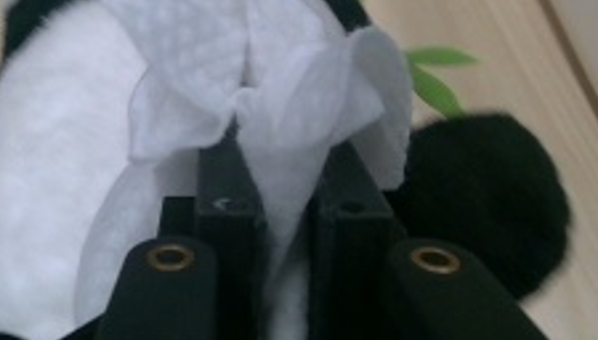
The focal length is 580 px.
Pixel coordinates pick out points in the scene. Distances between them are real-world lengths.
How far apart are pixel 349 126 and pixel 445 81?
0.205 m

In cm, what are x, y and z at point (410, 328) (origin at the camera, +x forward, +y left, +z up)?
(6.6, -1.2, -1.7)

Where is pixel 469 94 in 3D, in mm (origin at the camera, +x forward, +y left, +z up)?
(290, -80, 37)

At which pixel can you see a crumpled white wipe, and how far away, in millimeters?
[219,30], 115 millimeters

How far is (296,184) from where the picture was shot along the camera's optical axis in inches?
3.54

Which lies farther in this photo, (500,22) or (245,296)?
(500,22)

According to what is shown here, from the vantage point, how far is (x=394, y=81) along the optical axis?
0.117m

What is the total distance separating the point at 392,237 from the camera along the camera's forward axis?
3.11 inches

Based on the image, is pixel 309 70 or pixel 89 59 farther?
pixel 89 59

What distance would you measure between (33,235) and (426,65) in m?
0.223

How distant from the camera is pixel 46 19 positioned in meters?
0.137

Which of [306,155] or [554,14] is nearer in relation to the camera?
[306,155]

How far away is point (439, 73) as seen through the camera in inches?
11.47

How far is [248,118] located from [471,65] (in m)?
0.222

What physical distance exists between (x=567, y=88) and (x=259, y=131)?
24.7cm

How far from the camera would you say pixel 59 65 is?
13.2cm

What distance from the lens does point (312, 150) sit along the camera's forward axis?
92 mm

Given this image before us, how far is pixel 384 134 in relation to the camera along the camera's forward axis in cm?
11.7
